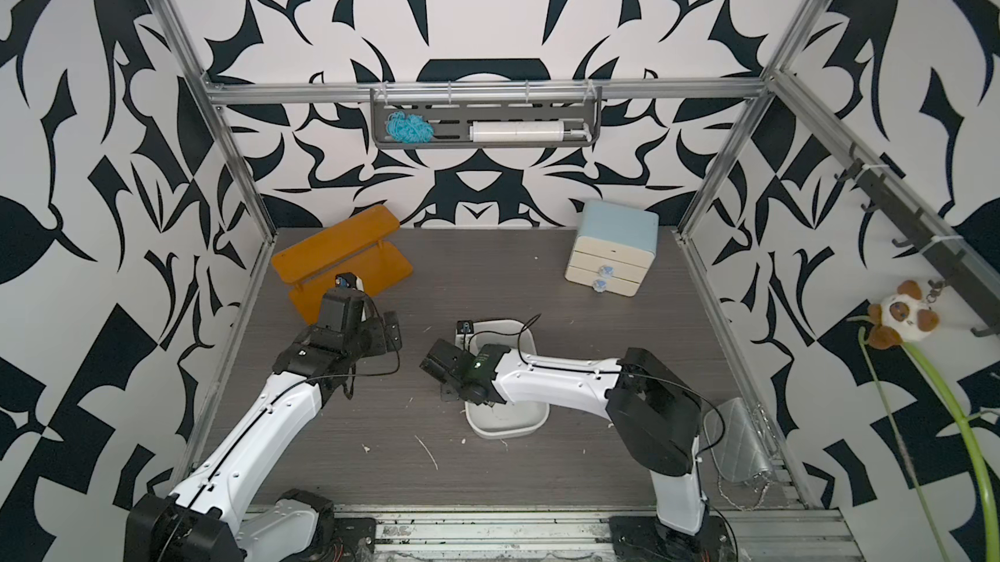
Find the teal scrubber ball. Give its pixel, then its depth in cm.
(402, 125), 92.1 cm
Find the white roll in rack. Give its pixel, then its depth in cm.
(479, 131), 91.7 cm
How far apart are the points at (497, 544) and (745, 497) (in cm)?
45.7
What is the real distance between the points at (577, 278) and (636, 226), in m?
0.179
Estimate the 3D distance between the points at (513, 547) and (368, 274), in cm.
67.7
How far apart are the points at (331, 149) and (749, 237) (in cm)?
100.0
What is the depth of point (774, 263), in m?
0.939
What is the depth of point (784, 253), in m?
0.907
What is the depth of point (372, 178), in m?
1.139
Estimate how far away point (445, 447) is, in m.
0.855
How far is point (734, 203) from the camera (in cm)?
105.8
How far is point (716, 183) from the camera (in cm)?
111.4
